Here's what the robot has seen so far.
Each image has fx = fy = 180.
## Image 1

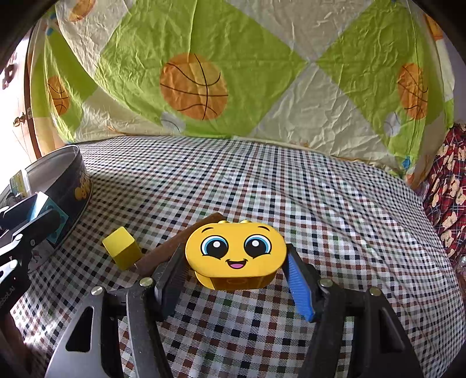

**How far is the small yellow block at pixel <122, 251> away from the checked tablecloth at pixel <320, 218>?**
around 0.230 m

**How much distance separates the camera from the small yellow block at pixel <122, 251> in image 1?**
around 0.133 m

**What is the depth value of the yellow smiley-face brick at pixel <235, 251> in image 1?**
around 0.102 m

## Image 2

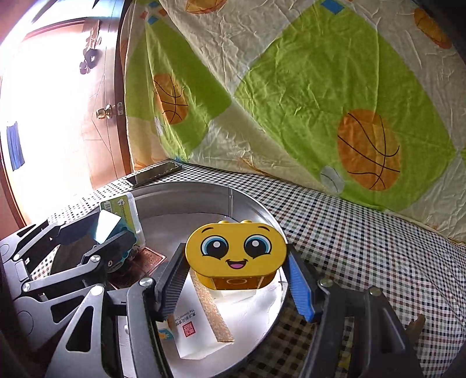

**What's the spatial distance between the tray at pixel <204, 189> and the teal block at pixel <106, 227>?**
around 0.161 m

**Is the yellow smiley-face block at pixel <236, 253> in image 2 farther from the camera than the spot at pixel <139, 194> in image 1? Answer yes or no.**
no

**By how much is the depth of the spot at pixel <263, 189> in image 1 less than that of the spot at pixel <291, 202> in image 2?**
0.091 m

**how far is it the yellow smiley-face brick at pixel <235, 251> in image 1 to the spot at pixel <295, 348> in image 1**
around 0.098 m

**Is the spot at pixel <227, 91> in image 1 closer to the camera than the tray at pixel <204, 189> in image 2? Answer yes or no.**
no

